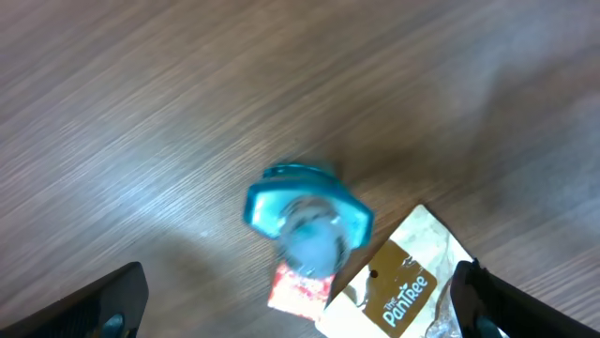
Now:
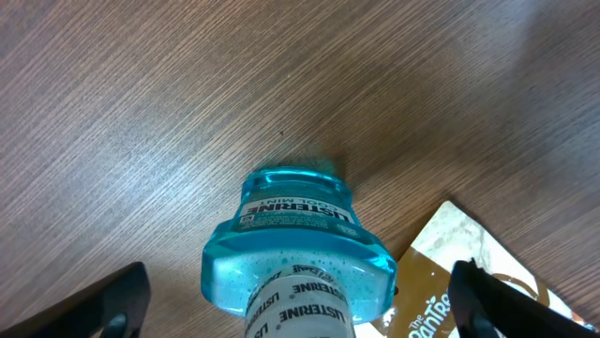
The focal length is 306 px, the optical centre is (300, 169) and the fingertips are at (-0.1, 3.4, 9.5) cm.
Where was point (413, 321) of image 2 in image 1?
[388, 303]
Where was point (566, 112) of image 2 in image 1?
[516, 147]
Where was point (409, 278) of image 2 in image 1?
[387, 265]
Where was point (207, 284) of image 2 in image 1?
[248, 212]
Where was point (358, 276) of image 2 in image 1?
[350, 213]
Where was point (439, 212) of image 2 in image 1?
[413, 213]
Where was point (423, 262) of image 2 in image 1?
[399, 253]
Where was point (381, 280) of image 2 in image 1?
[365, 216]
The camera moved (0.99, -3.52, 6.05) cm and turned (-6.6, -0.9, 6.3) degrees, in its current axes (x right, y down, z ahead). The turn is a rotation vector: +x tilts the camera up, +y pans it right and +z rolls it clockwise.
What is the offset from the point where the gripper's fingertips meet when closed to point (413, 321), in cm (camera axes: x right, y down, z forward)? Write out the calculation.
Match in image 1: (388, 303)
Lens distortion: small
Corrected for the turn = (388, 303) rotated by (6.6, 0.9, -6.3) degrees = (401, 253)
Disparity in y = 253 - 321 = -68 px
Pixels from centre = 253 - 169 = 84 px
Depth = (focal length * move down - pixels from centre * move ahead) / disparity = (306 * (-3.52) - 84 * 6.05) / (-68) = (-1077.12 - 508.2) / (-68) = -1585.32 / (-68) = 23.3 cm
Right of the camera ~ 8.8 cm
Down from the camera ~ 11.7 cm
Offset = (right, down, depth) - fingertips = (8.8, 11.7, 23.3) - (-0.1, 3.4, 9.5) = (8.9, 8.3, 13.8) cm
Between the fingers? no
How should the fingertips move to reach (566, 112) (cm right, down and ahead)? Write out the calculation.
Match in image 1: (516, 147)
Lens distortion: small
Corrected for the turn = (516, 147) rotated by (6.6, 0.9, -6.3) degrees = (522, 86)
Disparity in x = 522 - 566 = -44 px
Pixels from centre = 522 - 300 = 222 px
Depth = (focal length * move right - pixels from centre * move ahead) / disparity = (306 * 0.99 - 222 * 6.05) / (-44) = (302.94 - 1343.1) / (-44) = -1040.16 / (-44) = 23.6 cm
Right of the camera ~ 20.9 cm
Down from the camera ~ -4.5 cm
Offset = (right, down, depth) - fingertips = (20.9, -4.5, 23.6) - (-0.1, 3.4, 9.5) = (21.0, -7.9, 14.1) cm
Between the fingers? no
